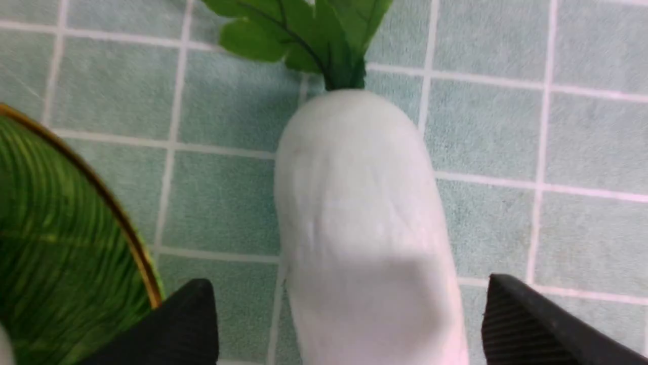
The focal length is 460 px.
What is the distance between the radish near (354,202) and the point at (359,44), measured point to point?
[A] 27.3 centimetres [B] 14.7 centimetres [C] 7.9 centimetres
C
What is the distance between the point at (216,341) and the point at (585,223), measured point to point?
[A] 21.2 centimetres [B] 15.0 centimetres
B
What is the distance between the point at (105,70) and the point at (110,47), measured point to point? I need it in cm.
0.9 centimetres
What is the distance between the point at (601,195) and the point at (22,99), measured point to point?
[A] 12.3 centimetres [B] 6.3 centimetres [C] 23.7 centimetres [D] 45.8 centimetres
C
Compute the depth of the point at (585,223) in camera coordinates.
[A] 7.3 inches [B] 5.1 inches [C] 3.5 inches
A
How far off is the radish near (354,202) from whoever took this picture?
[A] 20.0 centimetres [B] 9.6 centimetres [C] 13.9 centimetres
C
